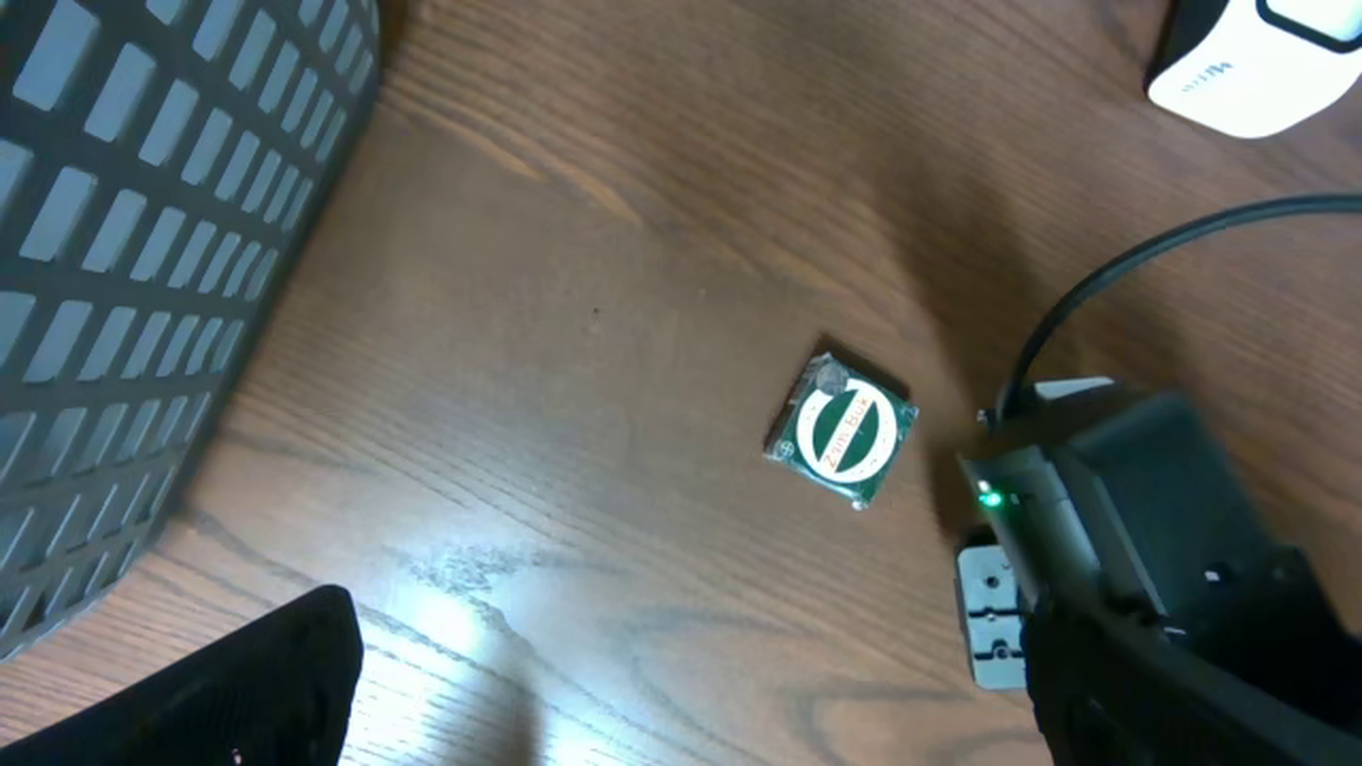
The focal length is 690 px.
the green packet is the destination; in depth from the camera, the grey slatted basket at (186, 105) goes farther
The way the green packet must go, vertically in the frame, to land at the grey slatted basket at (186, 105) is up.
The green packet is placed, relative to the grey slatted basket at (186, 105), to the right in this shot.
